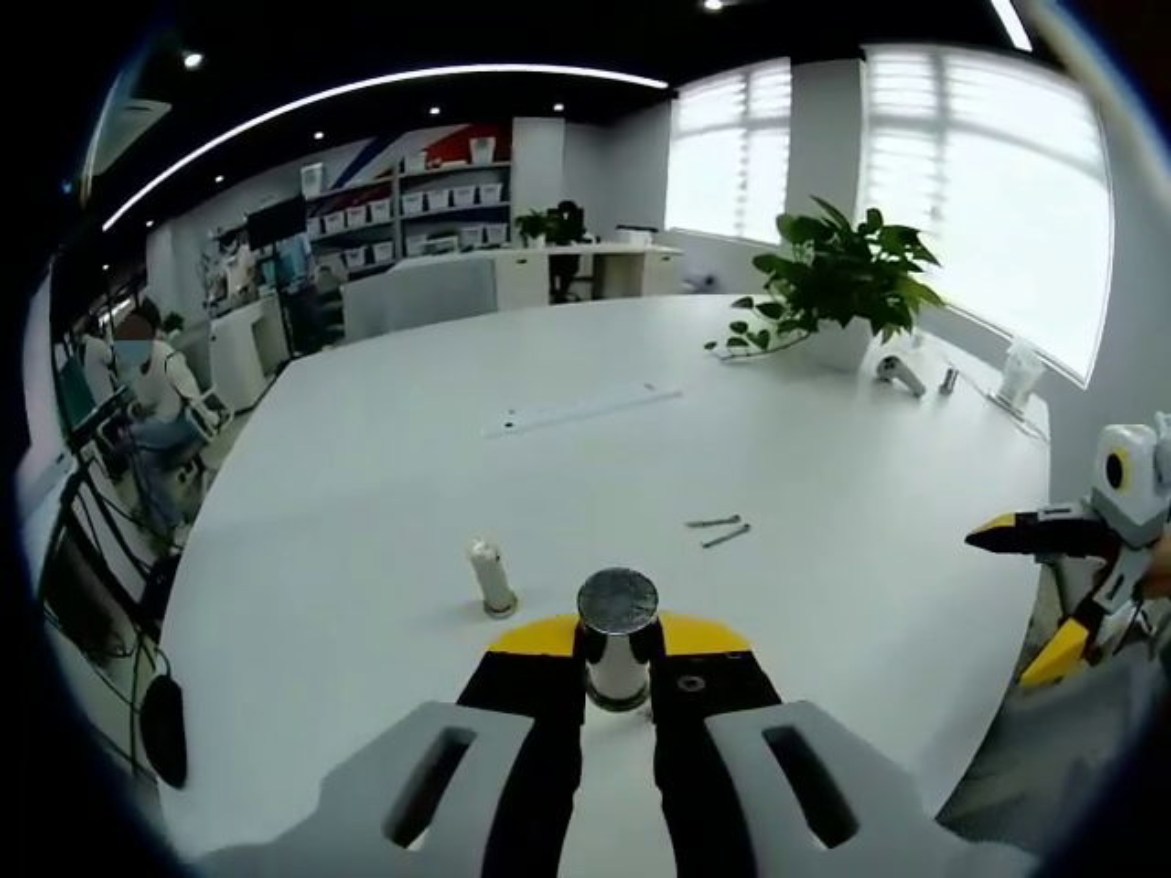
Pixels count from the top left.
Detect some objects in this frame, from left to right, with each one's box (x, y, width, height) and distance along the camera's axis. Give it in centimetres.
- white storage bin: [370, 198, 22, 25], 345.2 cm
- white storage bin: [426, 188, 24, 24], 369.3 cm
- white storage bin: [452, 185, 24, 24], 384.1 cm
- white storage bin: [459, 225, 26, 24], 415.2 cm
- white cylindrical bottle: [468, 540, 50, 78], 25.2 cm
- white storage bin: [470, 137, 26, 28], 356.8 cm
- white storage bin: [479, 183, 24, 22], 395.3 cm
- white storage bin: [485, 223, 24, 22], 428.4 cm
- green potted plant: [516, 210, 33, 37], 282.4 cm
- green potted plant: [725, 198, 219, 173], 58.6 cm

